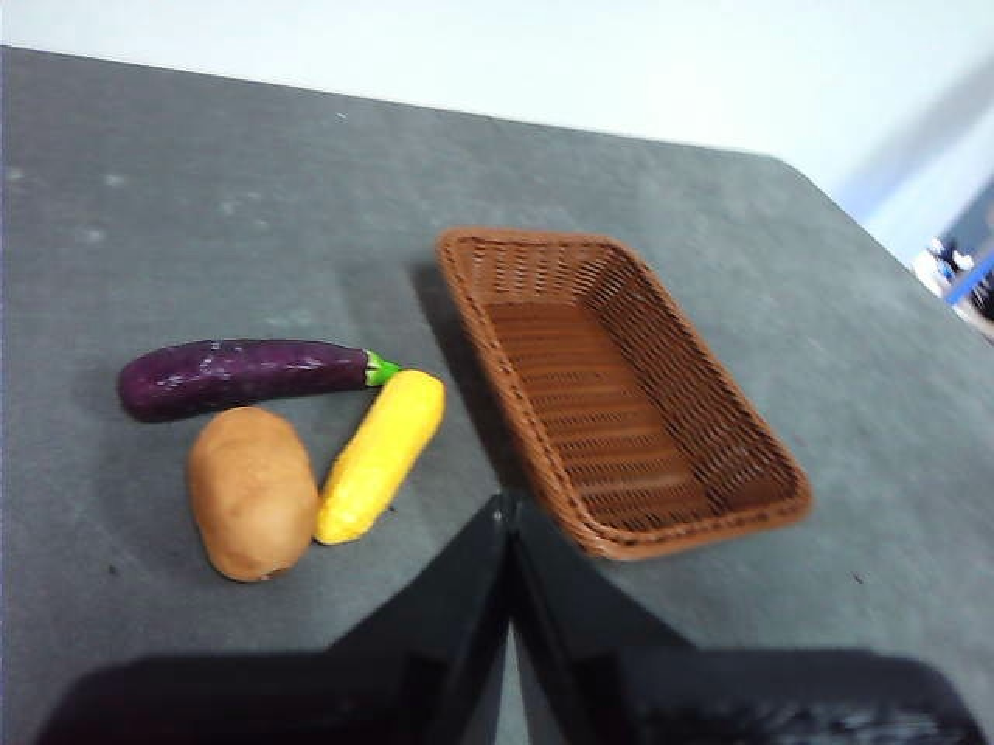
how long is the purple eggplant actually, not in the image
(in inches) 6
